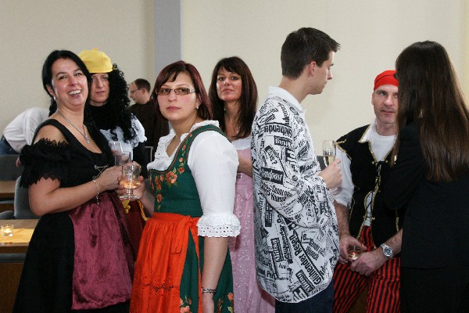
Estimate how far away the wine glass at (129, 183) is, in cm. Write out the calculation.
Endpoints: (130, 162), (129, 200)
Real size ≈ 14.2 cm
Size in pixels = √((130 - 129)² + (200 - 162)²) = 38 px
Focal length ≈ 510 px
Depth = focal length · real size / size in pixels = 510 · 14.2 / 38 = 190.6 cm
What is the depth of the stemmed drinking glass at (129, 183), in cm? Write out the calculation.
Endpoints: (130, 162), (129, 200)
Real size ≈ 14.2 cm
Size in pixels = √((130 - 129)² + (200 - 162)²) = 38 px
Depth = focal length · real size / size in pixels = 510 · 14.2 / 38 = 190.6 cm
